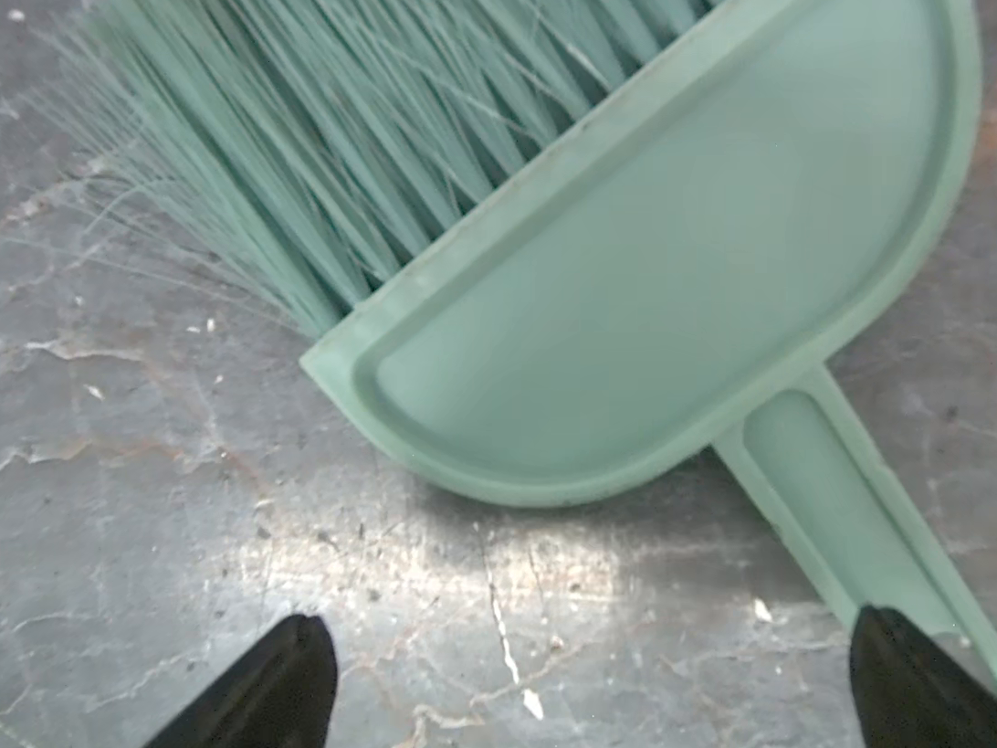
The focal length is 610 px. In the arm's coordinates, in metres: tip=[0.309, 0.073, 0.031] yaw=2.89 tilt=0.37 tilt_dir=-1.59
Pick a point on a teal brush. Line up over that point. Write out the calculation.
Teal brush: at (682, 223)
Going straight down, the gripper lands at: (593, 562)
Error right in the image ≈ 0.017 m
Error up in the image ≈ 0.060 m
Image right, in the arm's axes = (cos(yaw), sin(yaw)) = (cos(2.89), sin(2.89)) = (-0.969, 0.249)
Image up, in the arm's axes = (-sin(yaw), cos(yaw)) = (-0.249, -0.969)
Move = error right × image right + error up × image up = 0.017 × (-0.969, 0.249) + 0.060 × (-0.249, -0.969) = (-0.031, -0.054) m
New position = tip + move = (0.309, 0.073) + (-0.031, -0.054) = (0.278, 0.019) m
Length of the move = √((-0.031)² + (-0.054)²) = 0.062 m
Lined up before moving (within 0.02 m)? 0.062 ≥ 0.02, so no
